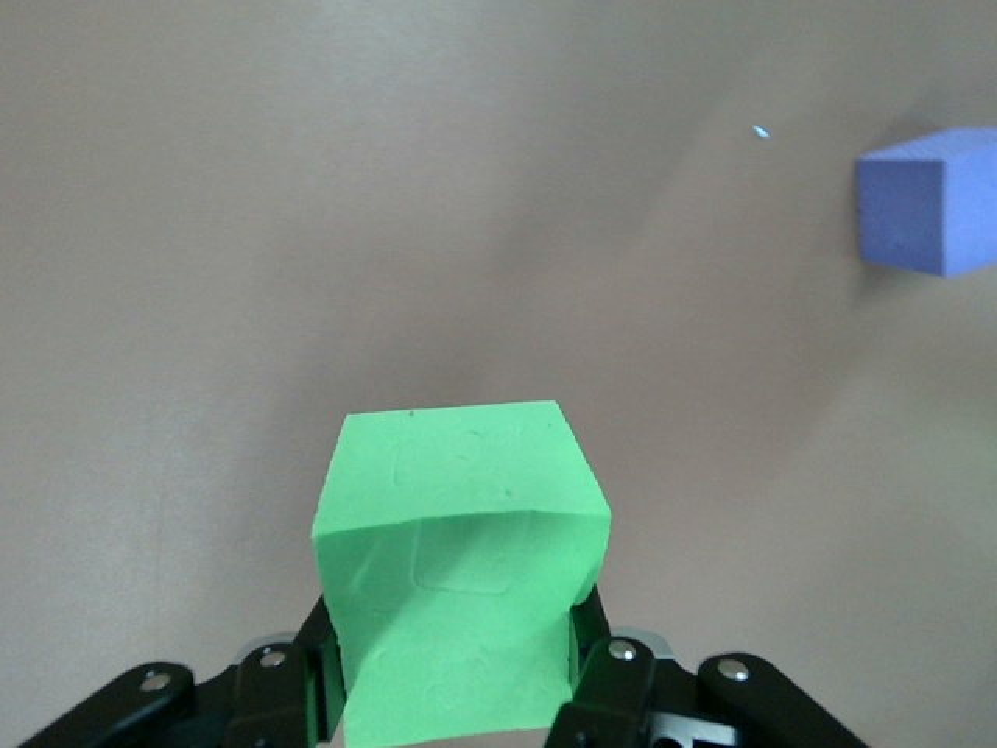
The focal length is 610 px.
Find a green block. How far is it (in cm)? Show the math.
Pixel: (461, 525)
Edges: (323, 586), (603, 551)
Size in the image = √((603 - 323)² + (586 - 551)²) = 282 px
Actual size ≈ 5.8 cm
Depth = focal length · actual size / size in the image = 610 · 5.8 / 282 = 12.5 cm
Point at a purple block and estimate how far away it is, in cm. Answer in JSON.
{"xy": [926, 187], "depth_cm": 29.3}
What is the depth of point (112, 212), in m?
0.280
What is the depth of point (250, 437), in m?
0.327
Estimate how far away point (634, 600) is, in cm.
40.8
